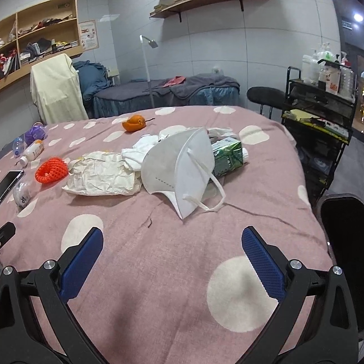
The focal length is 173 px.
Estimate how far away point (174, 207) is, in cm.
20.7
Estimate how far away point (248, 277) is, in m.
0.120
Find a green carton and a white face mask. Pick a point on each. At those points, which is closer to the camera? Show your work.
Green carton: pixel (228, 157), depth ≈ 26.6 cm
White face mask: pixel (183, 167), depth ≈ 19.6 cm
Compare the depths: 19.6 < 26.6
Closer to the camera: white face mask
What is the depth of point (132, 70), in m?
2.158
